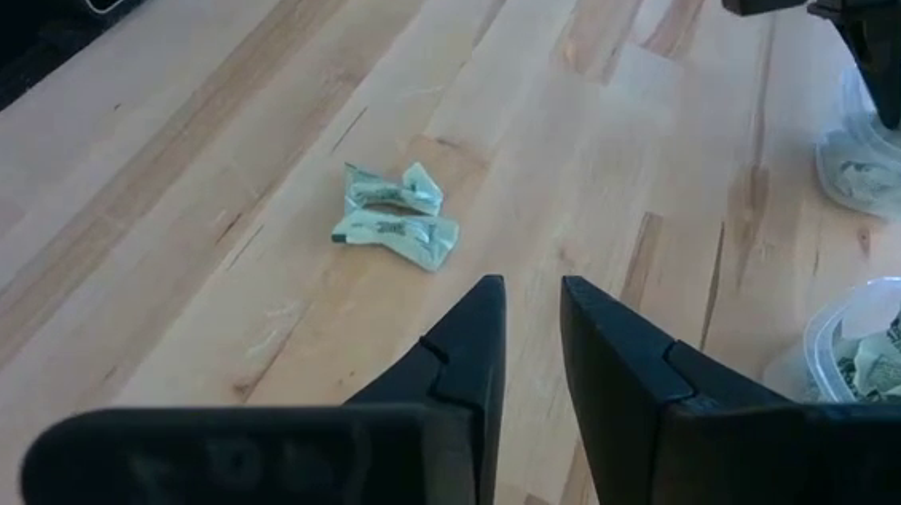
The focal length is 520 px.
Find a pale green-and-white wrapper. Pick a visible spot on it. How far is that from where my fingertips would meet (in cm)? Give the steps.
Where the fingertips would meet: pixel (544, 304), depth ≈ 10.9 cm
Pale green-and-white wrapper: pixel (421, 236), depth ≈ 24.6 cm
Forward = object depth - fingertip depth = 24.6 - 10.9 = 13.7 cm
Right of the fingertips ≈ -4.4 cm
Down from the fingertips ≈ -0.9 cm
Distance = sqrt(forward^2 + right^2 + down^2) = sqrt(13.7^2 + (-4.4)^2 + (-0.9)^2) = 14.4 cm
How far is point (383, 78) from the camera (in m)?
0.304
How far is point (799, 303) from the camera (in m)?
0.271
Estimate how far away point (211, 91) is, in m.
0.280
